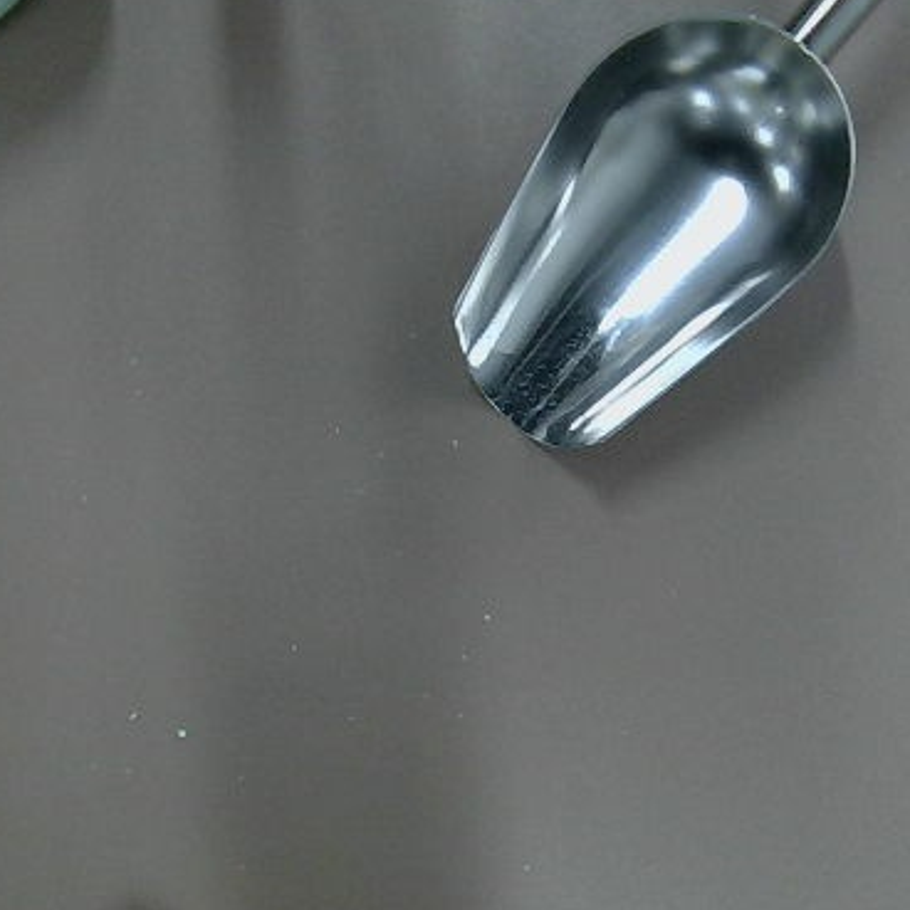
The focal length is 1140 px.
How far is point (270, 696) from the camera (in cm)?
41.4
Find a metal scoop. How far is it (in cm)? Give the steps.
Location: (683, 194)
Opposite edges: (590, 77), (793, 280)
Apparent span = sqrt((793 - 590)^2 + (280 - 77)^2) = 287 px
True span ≈ 9.6 cm
Depth = focal length * true span / apparent span = 1140 * 9.6 / 287 = 38.1 cm
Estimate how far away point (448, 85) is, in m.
0.426
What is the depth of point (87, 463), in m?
0.430
